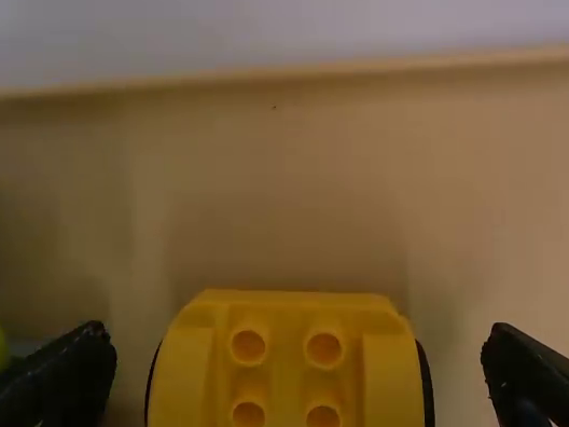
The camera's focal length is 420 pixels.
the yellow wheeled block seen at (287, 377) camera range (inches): 4
